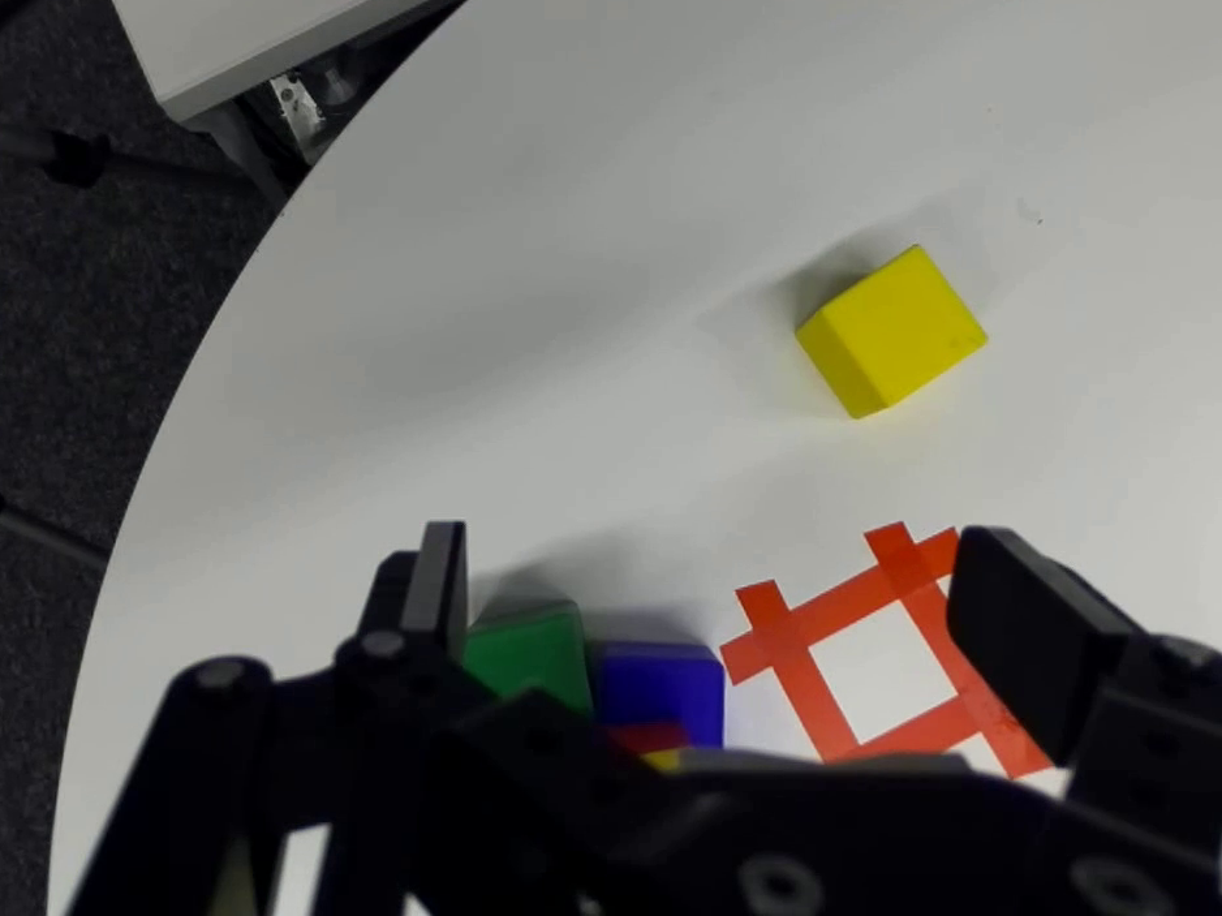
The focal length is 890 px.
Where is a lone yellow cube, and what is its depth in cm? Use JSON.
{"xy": [895, 332], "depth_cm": 36.2}
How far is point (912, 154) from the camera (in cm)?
41.8
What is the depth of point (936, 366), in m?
0.359
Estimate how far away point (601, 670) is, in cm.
36.4
